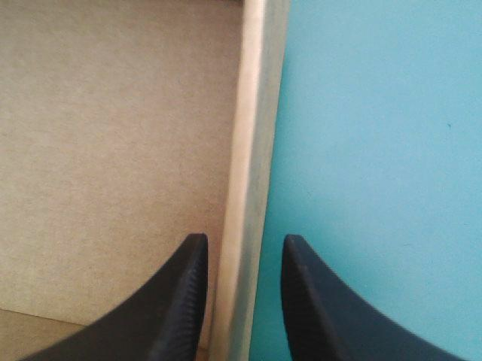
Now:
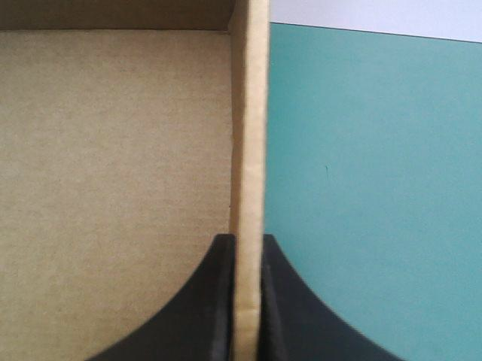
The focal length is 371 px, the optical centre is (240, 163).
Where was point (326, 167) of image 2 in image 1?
[433, 121]
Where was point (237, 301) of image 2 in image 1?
moved
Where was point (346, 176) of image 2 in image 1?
[477, 143]
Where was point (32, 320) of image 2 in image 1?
out of view
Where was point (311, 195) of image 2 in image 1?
[399, 185]
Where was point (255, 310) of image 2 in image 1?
moved
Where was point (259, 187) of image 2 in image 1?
moved
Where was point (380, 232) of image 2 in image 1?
out of view
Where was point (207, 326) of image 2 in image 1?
on the gripper
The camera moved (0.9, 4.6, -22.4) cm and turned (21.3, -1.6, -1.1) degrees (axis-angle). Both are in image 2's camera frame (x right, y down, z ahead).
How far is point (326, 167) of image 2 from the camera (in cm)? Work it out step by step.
Same point in image 1: (433, 121)
Lens distortion: small
Corrected for the turn = (433, 121) rotated by (-21.3, 1.6, 1.1) degrees = (452, 266)
Shift in x = 452 - 326 = 126 px
Pixels from centre = 452 - 240 = 212 px
Depth = (focal length × move right - pixels from centre × move ahead) / shift = (371 × 0.9 - 212 × (-22.4)) / 126 = (333.9 - (-4748.8)) / 126 = 5082.7 / 126 = 40.3 cm
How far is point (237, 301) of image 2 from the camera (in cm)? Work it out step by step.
Same point in image 1: it moved, so can't triangulate
Estimated depth ≈ 8.9 cm
